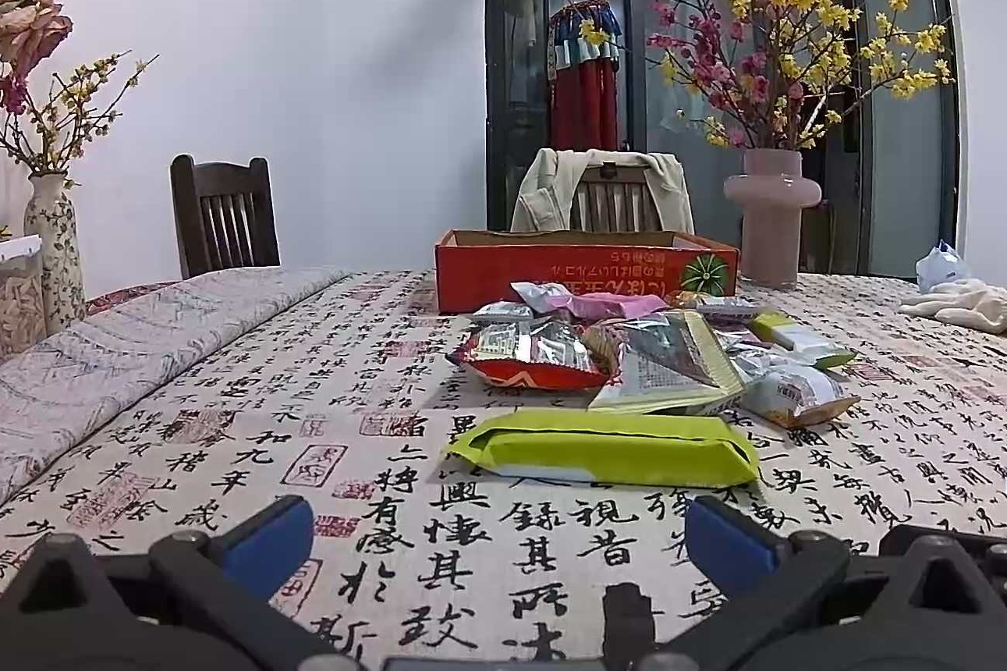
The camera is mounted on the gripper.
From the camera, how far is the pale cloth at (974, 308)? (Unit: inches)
It's about 21.4 inches away.
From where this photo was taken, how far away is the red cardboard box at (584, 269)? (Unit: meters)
Around 0.588 meters.
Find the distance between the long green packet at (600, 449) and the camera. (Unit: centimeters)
Around 25.7 centimeters.
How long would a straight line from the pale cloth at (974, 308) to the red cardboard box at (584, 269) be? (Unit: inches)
19.8 inches
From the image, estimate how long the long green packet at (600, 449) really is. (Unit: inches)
Maybe 5.7 inches.
